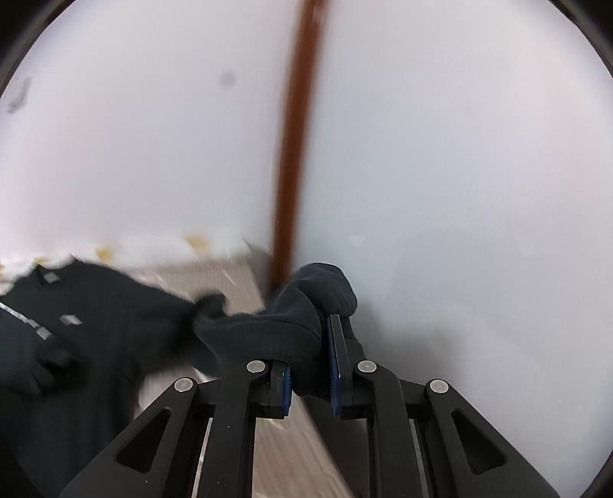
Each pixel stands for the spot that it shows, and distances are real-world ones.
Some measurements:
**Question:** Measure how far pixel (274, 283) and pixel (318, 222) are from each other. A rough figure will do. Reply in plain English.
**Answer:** Around 273 mm.

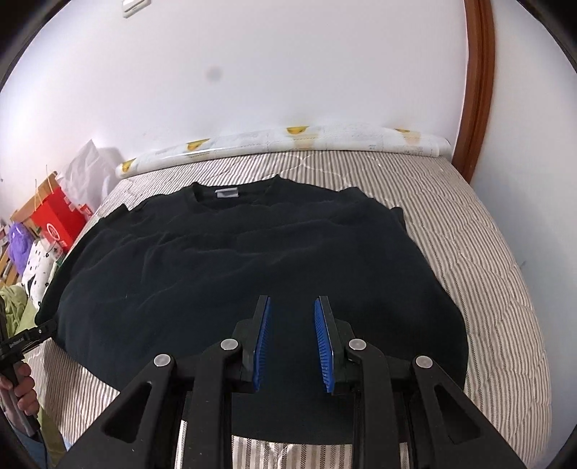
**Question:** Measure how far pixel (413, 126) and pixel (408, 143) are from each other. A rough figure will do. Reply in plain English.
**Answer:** Around 80 mm.

